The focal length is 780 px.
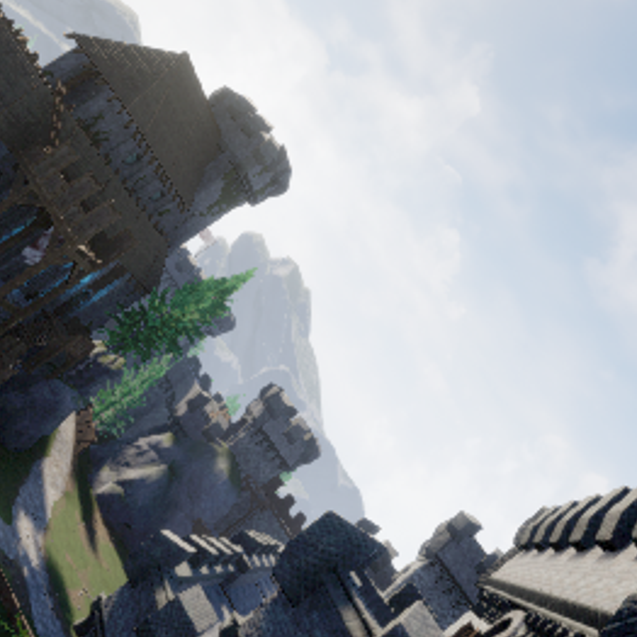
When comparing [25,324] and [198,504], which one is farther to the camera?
[198,504]

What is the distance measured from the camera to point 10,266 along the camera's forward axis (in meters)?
46.2

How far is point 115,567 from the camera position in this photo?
6283 centimetres

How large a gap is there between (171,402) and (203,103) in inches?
1463

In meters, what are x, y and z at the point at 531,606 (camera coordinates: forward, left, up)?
(19.84, -4.84, -6.34)

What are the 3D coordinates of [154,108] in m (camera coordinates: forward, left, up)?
(47.52, 10.59, 13.65)

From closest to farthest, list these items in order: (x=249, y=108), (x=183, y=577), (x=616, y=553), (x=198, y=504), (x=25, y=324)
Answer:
(x=616, y=553) → (x=183, y=577) → (x=25, y=324) → (x=249, y=108) → (x=198, y=504)

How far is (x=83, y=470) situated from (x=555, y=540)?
5356 centimetres

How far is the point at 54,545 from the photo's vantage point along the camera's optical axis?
54.6 metres

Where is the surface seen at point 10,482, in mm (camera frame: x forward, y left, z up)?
(53747, 20553, -10173)

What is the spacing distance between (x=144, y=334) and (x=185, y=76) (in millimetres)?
19168

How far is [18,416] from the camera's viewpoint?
54.7m

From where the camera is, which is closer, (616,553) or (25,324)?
(616,553)

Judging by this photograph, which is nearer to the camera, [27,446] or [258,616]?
[258,616]

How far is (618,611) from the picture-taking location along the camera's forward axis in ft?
40.2

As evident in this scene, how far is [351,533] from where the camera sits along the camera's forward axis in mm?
18296

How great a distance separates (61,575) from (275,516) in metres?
27.1

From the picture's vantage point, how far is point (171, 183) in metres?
54.4

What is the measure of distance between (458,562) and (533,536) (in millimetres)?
32693

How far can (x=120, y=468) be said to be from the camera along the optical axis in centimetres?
7073

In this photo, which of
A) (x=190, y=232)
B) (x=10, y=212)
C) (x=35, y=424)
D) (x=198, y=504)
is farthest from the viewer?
(x=198, y=504)

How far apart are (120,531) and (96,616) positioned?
1555 inches

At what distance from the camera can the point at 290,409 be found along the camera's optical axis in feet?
249
